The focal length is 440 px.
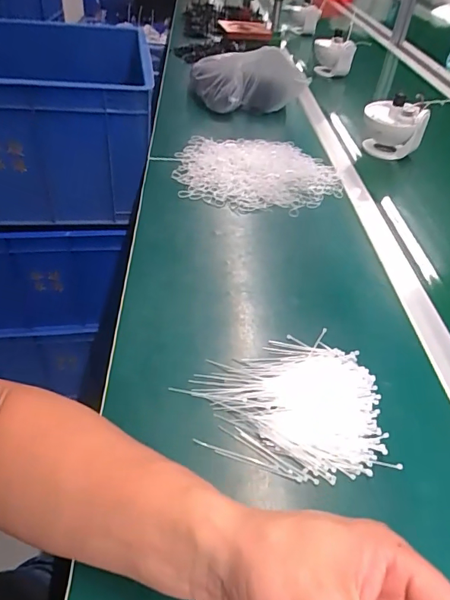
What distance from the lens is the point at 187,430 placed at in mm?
407

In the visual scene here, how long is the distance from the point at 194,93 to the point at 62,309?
0.61 m

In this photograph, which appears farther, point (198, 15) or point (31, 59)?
point (198, 15)

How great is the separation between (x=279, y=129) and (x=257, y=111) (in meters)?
0.07

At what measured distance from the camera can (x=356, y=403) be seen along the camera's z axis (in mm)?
420

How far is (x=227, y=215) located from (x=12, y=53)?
2.721ft

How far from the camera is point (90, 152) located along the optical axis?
33.16 inches

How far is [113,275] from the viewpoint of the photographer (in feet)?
3.29

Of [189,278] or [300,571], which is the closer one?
[300,571]

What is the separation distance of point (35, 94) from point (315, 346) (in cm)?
63.8

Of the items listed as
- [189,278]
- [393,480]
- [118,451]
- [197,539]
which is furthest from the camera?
[189,278]

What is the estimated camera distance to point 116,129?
0.82 m

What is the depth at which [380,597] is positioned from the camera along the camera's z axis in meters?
0.21

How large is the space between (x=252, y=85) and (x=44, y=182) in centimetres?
49.8

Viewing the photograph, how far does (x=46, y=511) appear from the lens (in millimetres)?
289

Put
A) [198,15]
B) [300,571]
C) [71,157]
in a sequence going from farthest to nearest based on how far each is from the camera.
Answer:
[198,15] > [71,157] > [300,571]

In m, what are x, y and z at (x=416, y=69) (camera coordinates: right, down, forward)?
(0.693, -0.833, 1.606)

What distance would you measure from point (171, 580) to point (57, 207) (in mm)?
802

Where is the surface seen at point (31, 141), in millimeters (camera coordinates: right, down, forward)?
(-352, -287, 805)

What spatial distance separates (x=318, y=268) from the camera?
0.61 metres

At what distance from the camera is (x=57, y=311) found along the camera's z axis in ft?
3.43

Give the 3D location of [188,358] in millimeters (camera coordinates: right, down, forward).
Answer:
(-38, 62, 467)

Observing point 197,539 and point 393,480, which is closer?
point 197,539
